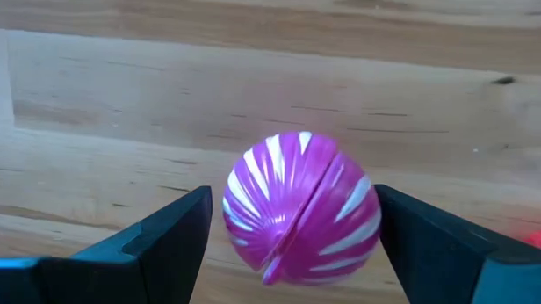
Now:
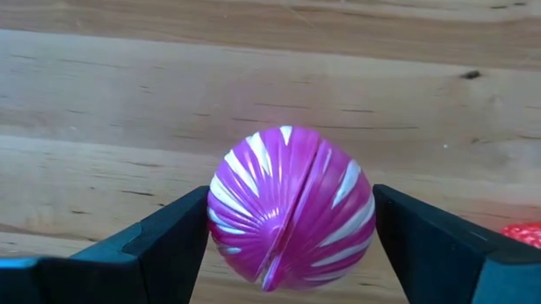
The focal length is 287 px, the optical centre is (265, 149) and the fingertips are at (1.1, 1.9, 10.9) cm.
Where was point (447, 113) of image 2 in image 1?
[477, 119]
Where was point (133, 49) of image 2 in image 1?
[175, 53]
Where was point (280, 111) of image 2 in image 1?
[311, 113]
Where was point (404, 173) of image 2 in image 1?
[430, 175]
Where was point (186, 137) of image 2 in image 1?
[221, 136]
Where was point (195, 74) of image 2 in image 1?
[232, 77]
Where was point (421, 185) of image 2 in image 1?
[447, 188]
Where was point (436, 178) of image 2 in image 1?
[461, 181]
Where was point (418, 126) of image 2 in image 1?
[448, 131]
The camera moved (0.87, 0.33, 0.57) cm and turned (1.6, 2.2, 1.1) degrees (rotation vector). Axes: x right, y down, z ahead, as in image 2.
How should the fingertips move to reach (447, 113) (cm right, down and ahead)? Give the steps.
In image 1: (477, 119)
Lens distortion: small
With the camera's turn undone = (477, 119) rotated by (-1.6, -2.2, -1.1) degrees = (459, 124)
Shift in x = 459 - 447 = 12 px
Pixels from centre = 459 - 265 = 194 px
Depth = (focal length * move right - pixels from centre * move ahead) / shift = (287 * 0.87 - 194 * 0.57) / 12 = (249.69 - 110.58) / 12 = 139.11 / 12 = 11.6 cm
Right of the camera ~ 7.5 cm
Down from the camera ~ -1.4 cm
Offset = (right, down, depth) - fingertips = (7.5, -1.4, 11.6) - (1.1, 1.9, 10.9) = (6.4, -3.3, 0.7) cm
Between the fingers? no
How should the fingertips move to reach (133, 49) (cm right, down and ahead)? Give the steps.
In image 1: (175, 53)
Lens distortion: small
With the camera's turn undone = (175, 53) rotated by (-1.6, -2.2, -1.1) degrees = (162, 63)
Shift in x = 162 - 133 = 29 px
Pixels from centre = 162 - 265 = -103 px
Depth = (focal length * move right - pixels from centre * move ahead) / shift = (287 * 0.87 - (-103) * 0.57) / 29 = (249.69 - (-58.71)) / 29 = 308.4 / 29 = 10.6 cm
Right of the camera = (x - centre x) * depth / focal length = (133 - 265) * 10.6 / 287 = -4.9 cm
Down from the camera = (y - centre y) * depth / focal length = (49 - 149) * 10.6 / 287 = -3.7 cm
Offset = (right, down, depth) - fingertips = (-4.9, -3.7, 10.6) - (1.1, 1.9, 10.9) = (-6.0, -5.6, -0.3) cm
Between the fingers? no
